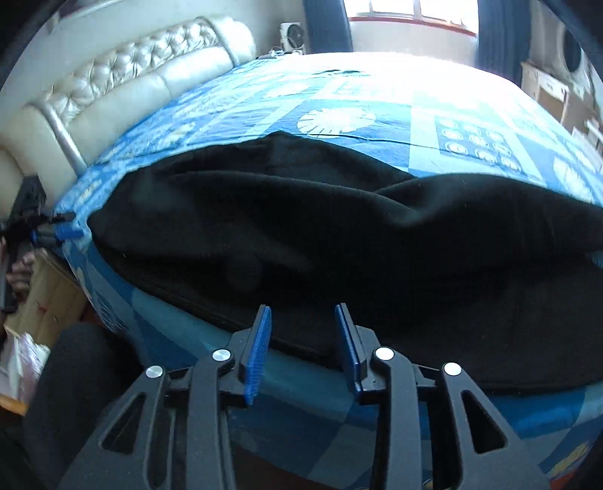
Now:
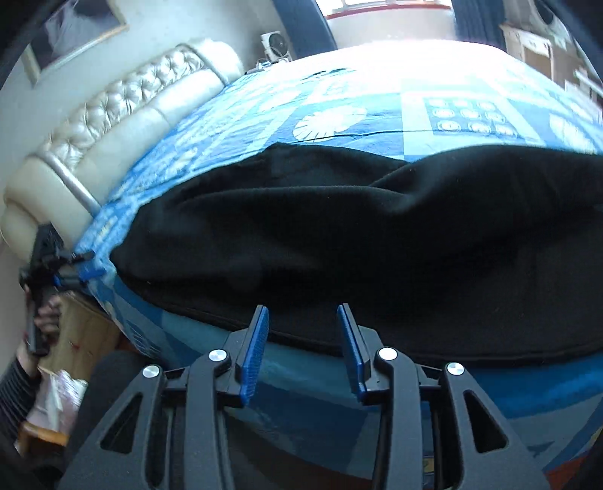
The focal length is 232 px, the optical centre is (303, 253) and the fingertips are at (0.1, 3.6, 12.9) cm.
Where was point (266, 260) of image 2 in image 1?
[258, 251]
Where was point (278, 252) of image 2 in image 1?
[269, 245]
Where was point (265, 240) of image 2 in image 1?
[257, 230]
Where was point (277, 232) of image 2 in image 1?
[271, 224]
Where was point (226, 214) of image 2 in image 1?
[218, 195]
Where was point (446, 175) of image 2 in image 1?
[453, 197]
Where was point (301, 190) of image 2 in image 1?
[305, 184]
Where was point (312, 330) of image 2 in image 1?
[298, 333]
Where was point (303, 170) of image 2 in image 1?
[306, 164]
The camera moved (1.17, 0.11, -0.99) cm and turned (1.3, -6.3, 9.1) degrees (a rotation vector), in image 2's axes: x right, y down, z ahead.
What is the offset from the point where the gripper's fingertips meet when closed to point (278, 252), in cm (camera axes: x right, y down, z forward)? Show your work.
Match in image 1: (269, 245)
Lens distortion: small
Corrected for the turn = (269, 245) rotated by (-1.3, 6.3, -9.1) degrees = (294, 254)
Parallax in x = 294 − 278 = 16 px
Pixels from centre = 294 − 303 = -9 px
Depth = (focal length × move right − pixels from centre × move ahead) / parallax = (232 × 1.17 − (-9) × (-0.99)) / 16 = (271.44 − 8.91) / 16 = 262.53 / 16 = 16.4 cm
Right of the camera = (x − centre x) × depth / focal length = (278 − 303) × 16.4 / 232 = -1.8 cm
Down from the camera = (y − centre y) × depth / focal length = (252 − 253) × 16.4 / 232 = -0.1 cm
Offset = (right, down, depth) − fingertips = (-1.8, -0.1, 16.4) − (0.1, 3.6, 12.9) = (-1.9, -3.7, 3.5) cm
Would closing now pinch that exact spot? no
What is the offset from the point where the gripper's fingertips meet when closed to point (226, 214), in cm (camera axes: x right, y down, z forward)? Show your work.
Match in image 1: (218, 195)
Lens distortion: too large to triangulate
Depth ≈ 21.0 cm
Right of the camera ≈ -7.3 cm
Down from the camera ≈ -3.7 cm
Offset = (right, down, depth) − fingertips = (-7.3, -3.7, 21.0) − (0.1, 3.6, 12.9) = (-7.4, -7.3, 8.1) cm
Would closing now pinch that exact spot? no
